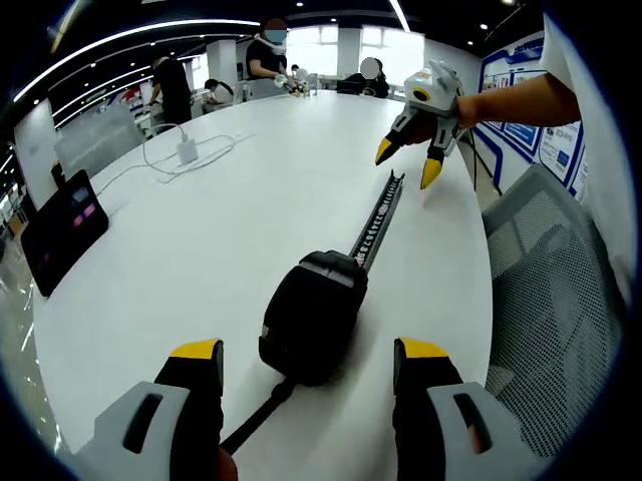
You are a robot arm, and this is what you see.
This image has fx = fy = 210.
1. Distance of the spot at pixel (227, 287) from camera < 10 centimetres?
No
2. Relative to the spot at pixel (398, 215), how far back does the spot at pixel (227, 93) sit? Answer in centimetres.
Approx. 189.9 centimetres
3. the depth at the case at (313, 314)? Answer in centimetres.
Approx. 9.6 centimetres
